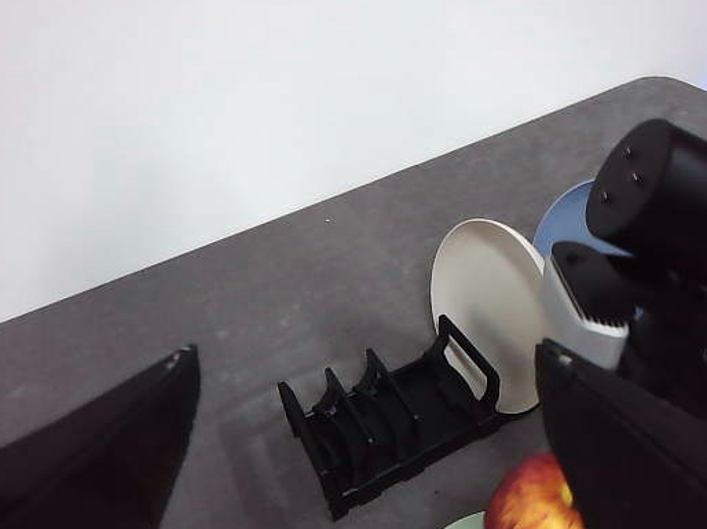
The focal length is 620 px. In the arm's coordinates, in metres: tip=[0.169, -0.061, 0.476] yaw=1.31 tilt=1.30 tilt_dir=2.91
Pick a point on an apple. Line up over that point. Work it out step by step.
Apple: pixel (533, 524)
Spot straight below the gripper: below the picture
Offset right in the picture ≈ 0.068 m
Offset up in the picture ≈ 0.107 m
Picture right, in the arm's axes = (cos(yaw), sin(yaw)) = (cos(1.31), sin(1.31)) = (0.258, 0.966)
Picture up, in the arm's axes = (-sin(yaw), cos(yaw)) = (-0.966, 0.258)
Move = offset right × picture right + offset up × picture up = 0.068 × (0.258, 0.966) + 0.107 × (-0.966, 0.258) = (-0.086, 0.093) m
New position = tip + move = (0.169, -0.061) + (-0.086, 0.093) = (0.083, 0.032) m
Length of the move = √((-0.086)² + 0.093²) = 0.127 m
Lined up before the move (within 0.02 m)? 0.127 ≥ 0.02, so no
